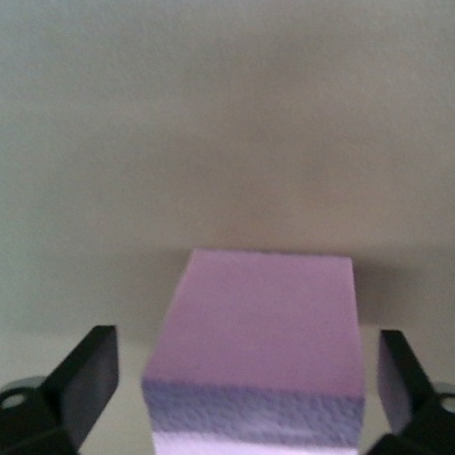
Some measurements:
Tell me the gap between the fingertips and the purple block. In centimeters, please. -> 4.6cm
